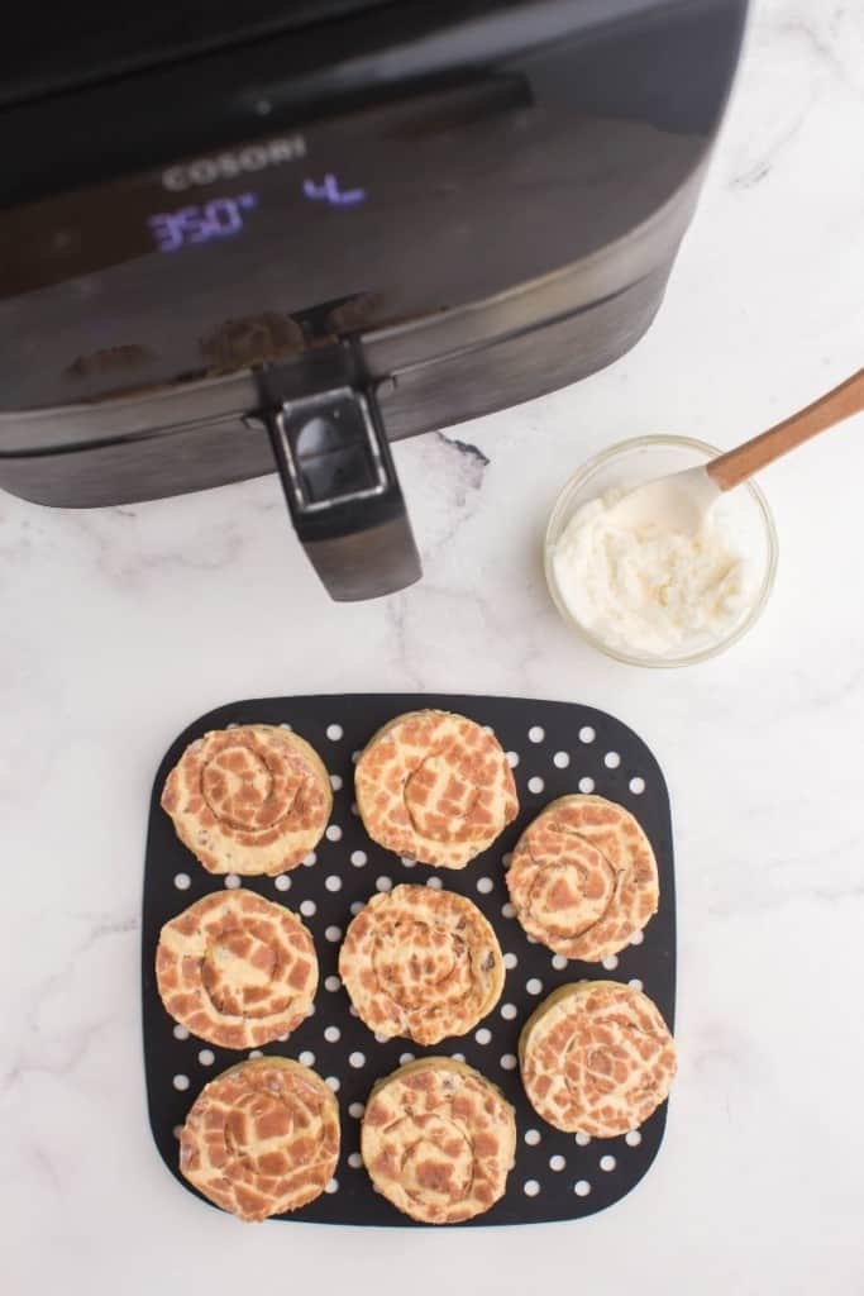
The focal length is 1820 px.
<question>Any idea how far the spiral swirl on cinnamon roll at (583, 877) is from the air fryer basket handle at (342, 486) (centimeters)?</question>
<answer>~24.4 cm</answer>
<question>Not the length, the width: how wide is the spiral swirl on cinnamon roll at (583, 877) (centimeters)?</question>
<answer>~6.0 cm</answer>
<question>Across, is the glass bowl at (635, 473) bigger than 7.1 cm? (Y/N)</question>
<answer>Y</answer>
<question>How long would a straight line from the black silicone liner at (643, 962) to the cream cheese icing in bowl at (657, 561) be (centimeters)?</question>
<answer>~16.3 cm</answer>
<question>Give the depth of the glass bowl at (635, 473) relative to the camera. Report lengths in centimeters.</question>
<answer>~73.5 cm</answer>
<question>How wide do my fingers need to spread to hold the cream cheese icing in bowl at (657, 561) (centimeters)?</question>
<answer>~9.0 cm</answer>
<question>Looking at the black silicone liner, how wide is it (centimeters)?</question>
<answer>~21.5 cm</answer>
